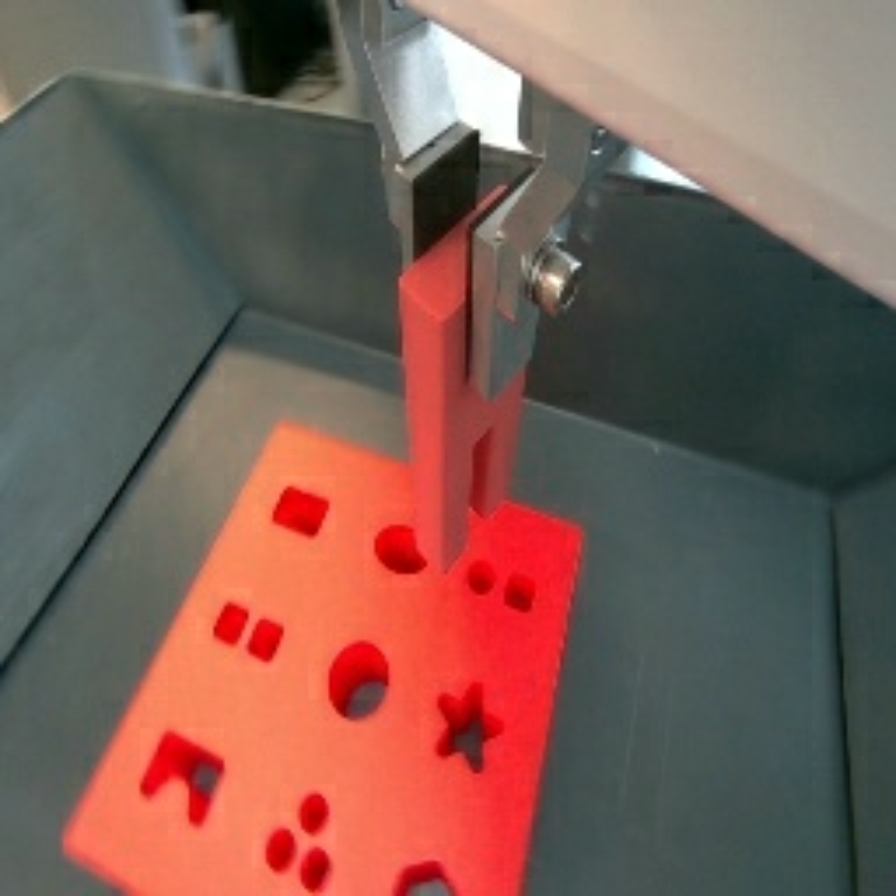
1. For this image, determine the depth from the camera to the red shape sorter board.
30.9 centimeters.
